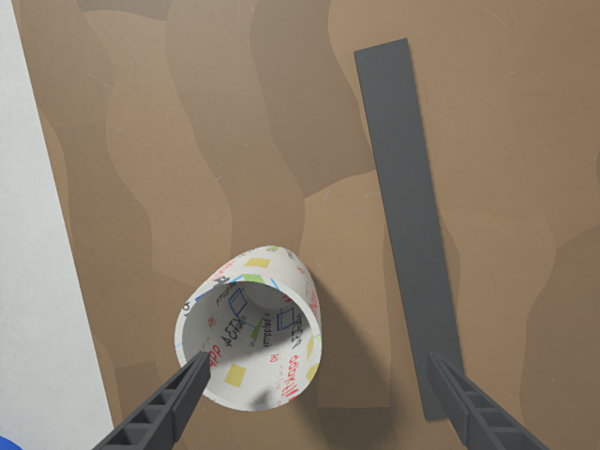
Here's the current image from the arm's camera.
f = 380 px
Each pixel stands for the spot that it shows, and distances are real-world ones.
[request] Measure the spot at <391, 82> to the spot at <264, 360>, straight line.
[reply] 0.172 m
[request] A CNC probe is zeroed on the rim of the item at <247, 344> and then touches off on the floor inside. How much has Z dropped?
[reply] 0.085 m
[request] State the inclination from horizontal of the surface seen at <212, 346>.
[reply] 87 deg
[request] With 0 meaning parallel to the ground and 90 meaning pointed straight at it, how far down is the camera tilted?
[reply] 79 deg
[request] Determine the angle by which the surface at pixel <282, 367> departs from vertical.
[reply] 3 deg
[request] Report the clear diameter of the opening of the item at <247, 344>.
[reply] 0.057 m
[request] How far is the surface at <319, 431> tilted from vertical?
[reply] 90 deg
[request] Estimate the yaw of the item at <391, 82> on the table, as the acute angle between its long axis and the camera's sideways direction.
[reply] 77 deg
